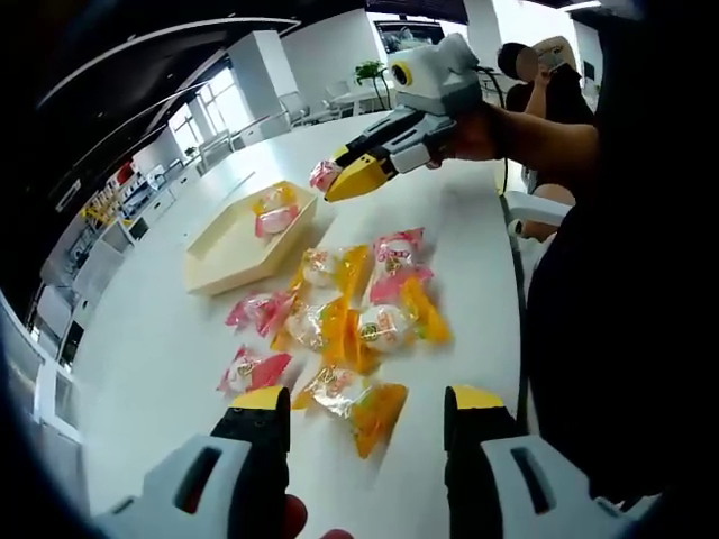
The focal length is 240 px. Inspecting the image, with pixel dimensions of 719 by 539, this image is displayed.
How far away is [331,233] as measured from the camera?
264 mm

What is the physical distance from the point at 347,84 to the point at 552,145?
3225 millimetres

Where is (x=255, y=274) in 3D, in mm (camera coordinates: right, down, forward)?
(-112, 1, 219)

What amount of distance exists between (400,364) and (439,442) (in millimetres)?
60

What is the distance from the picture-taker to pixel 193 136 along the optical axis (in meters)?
3.638

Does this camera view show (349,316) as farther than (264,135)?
No

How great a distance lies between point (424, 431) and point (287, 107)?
149.79 inches

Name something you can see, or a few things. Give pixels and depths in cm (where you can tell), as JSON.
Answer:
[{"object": "person", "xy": [537, 70]}, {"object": "white table", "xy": [158, 348]}, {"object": "bowl", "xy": [220, 249], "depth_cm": 30.3}, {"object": "pink marshmallow", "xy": [325, 173], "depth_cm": 19.4}]

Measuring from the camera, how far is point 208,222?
1.340ft

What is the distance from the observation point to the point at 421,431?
116 mm

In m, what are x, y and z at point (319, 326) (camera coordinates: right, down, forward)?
(-0.032, 0.036, 0.156)

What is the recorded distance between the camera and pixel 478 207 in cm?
23.9

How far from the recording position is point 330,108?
2474 mm

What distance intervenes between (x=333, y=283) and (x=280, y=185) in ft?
0.693

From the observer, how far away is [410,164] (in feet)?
0.605

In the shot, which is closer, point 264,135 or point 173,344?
point 173,344

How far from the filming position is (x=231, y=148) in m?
2.036

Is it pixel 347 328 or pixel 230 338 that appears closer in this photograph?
pixel 347 328
